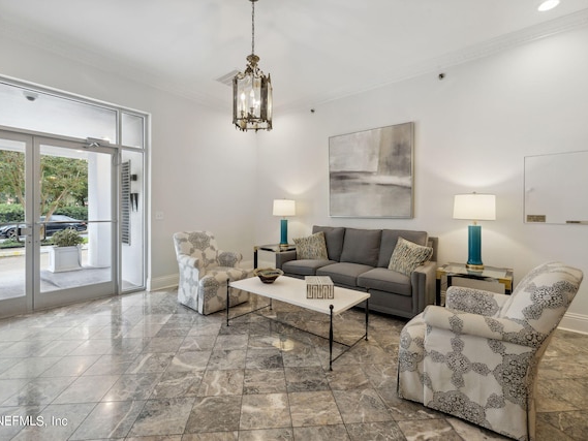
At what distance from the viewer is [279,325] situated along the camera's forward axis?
3140 mm

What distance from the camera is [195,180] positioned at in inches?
192

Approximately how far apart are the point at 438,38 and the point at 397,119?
1051 mm

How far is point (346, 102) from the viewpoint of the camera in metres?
4.67

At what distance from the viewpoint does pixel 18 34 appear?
3041 mm

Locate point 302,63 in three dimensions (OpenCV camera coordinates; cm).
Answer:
(10, -207, 388)

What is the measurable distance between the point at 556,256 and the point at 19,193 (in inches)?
235

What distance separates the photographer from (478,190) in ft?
11.7

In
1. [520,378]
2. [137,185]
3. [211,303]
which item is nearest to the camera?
[520,378]

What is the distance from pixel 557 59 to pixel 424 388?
356cm

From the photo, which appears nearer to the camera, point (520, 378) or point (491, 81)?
point (520, 378)

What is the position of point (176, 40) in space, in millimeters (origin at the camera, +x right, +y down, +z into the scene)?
(-1352, -2051, 3306)

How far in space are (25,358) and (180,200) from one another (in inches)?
109

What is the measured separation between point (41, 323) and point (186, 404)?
2351 mm

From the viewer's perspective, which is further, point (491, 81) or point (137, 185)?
point (137, 185)

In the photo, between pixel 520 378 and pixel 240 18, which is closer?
pixel 520 378

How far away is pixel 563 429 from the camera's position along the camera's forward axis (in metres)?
1.73

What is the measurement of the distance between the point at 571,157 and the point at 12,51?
19.5 feet

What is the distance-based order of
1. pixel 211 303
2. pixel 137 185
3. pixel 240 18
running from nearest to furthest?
pixel 240 18 < pixel 211 303 < pixel 137 185

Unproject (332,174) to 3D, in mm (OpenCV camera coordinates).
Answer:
(609, -753, 4791)

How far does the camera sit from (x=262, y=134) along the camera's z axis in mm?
5818

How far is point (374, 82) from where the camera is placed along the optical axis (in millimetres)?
4306

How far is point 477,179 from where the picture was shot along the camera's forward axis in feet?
11.8
